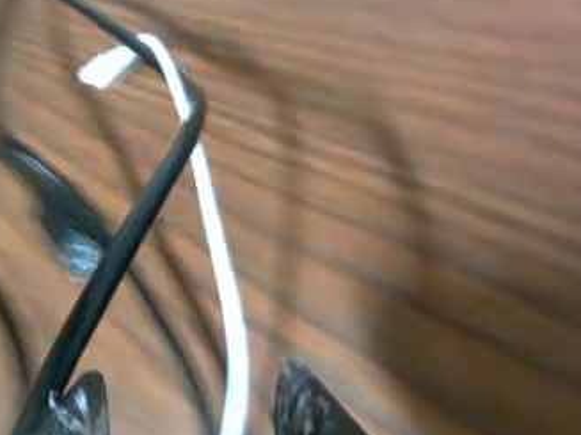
Pixel (354,270) is at a depth of 6.0 in.
The direct distance between pixel (18,359) and pixel (7,153) works out to 3.5 in.
The offset in depth of pixel (7,153) relative to pixel (125,322) is 2.0 in.
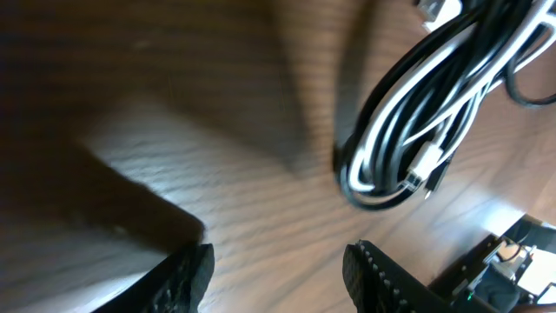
Pixel (192,183) is at a depth of 3.3 in.
The direct distance between pixel (532,176) and pixel (126,246) works out to 27.3 in.
